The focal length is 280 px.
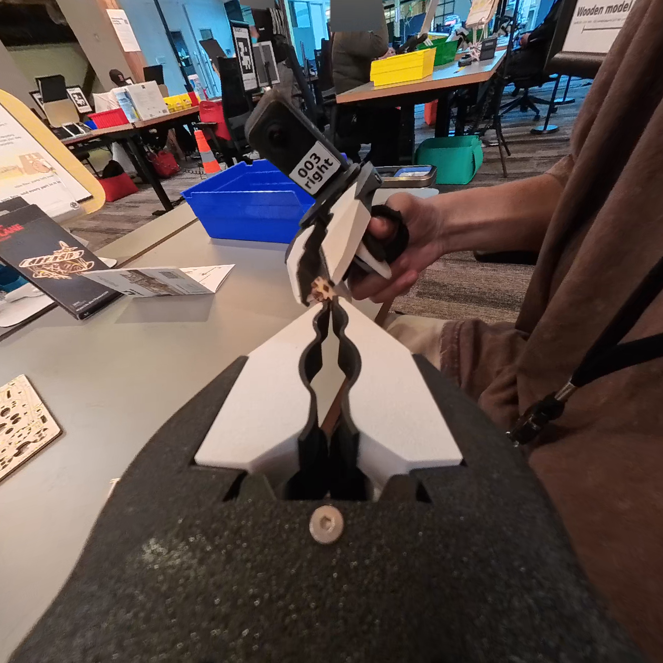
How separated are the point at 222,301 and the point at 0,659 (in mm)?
370

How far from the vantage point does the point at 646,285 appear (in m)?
0.163

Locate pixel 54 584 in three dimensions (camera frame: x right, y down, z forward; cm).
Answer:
(-20.4, 18.6, 20.4)

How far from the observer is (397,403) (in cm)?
7.9

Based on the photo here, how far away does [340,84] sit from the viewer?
1895 millimetres

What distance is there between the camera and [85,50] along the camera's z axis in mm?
4703

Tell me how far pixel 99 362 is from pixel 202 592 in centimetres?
44.9

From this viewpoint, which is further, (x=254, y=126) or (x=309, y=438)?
(x=254, y=126)

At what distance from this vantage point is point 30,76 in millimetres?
4748

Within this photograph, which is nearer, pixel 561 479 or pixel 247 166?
pixel 561 479

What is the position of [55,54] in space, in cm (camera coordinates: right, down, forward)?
(-477.1, -480.1, 481.3)

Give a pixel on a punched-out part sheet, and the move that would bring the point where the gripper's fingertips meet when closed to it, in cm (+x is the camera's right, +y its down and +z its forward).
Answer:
(18, 423), offset (-36.0, 12.0, 16.7)

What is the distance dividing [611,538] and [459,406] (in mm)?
157

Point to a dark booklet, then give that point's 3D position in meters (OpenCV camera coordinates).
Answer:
[54, 265], at (-0.449, -0.106, 0.450)

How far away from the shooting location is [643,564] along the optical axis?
0.432 feet

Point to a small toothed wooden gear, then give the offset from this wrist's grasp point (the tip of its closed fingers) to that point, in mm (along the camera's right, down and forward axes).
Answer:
(322,288), offset (-5, -9, -4)

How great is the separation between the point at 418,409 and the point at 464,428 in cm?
1.2

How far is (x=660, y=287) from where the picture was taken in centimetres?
14.9

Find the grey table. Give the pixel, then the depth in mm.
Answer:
[150, 358], 368 mm

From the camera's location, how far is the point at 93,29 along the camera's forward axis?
4.358 m

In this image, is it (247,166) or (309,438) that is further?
(247,166)

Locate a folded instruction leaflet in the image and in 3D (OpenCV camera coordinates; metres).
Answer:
(161, 283), at (-0.265, -0.075, 0.434)

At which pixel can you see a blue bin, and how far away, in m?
(251, 211), 0.519 m
